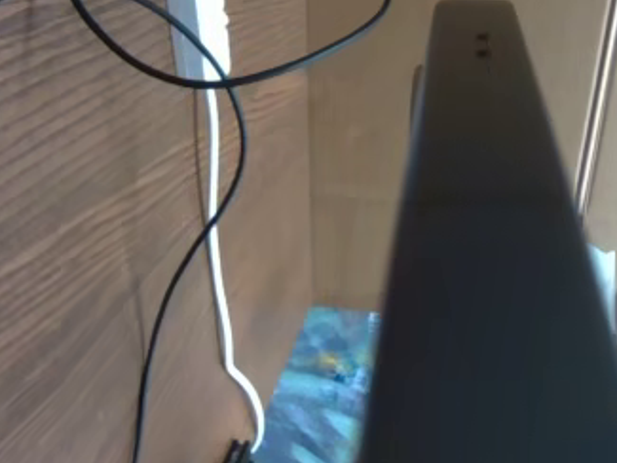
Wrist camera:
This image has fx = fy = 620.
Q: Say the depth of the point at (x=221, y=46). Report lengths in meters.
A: 0.535 meters
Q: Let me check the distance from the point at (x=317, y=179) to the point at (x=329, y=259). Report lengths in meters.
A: 0.143 meters
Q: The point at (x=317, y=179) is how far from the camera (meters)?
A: 1.010 meters
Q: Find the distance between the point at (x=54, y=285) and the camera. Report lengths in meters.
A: 0.388 meters
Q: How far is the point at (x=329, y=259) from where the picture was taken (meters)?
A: 1.064 meters
